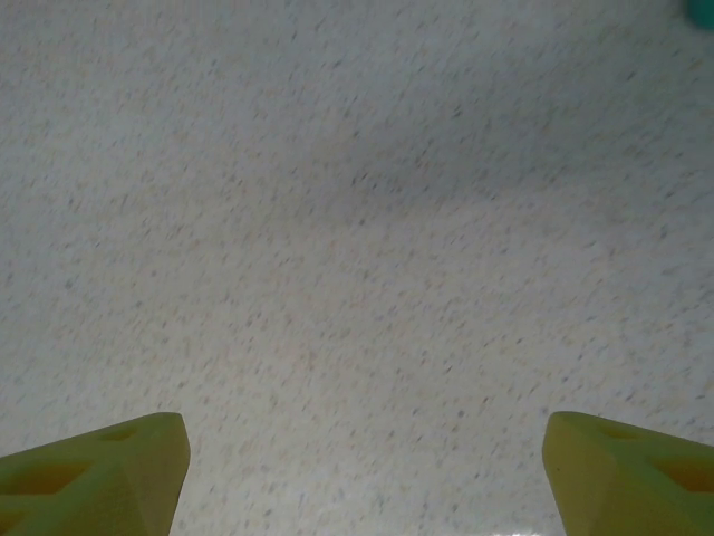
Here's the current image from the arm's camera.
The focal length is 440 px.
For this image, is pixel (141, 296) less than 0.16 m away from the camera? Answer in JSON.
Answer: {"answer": false}
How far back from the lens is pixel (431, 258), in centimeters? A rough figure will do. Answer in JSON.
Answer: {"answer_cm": 30}
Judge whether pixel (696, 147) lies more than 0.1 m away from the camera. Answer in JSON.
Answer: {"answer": true}
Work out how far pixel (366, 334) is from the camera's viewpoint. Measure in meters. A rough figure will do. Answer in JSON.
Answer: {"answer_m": 0.30}
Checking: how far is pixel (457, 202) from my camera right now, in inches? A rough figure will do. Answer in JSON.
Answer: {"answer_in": 12}
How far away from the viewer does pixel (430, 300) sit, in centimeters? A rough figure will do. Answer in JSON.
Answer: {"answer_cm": 29}
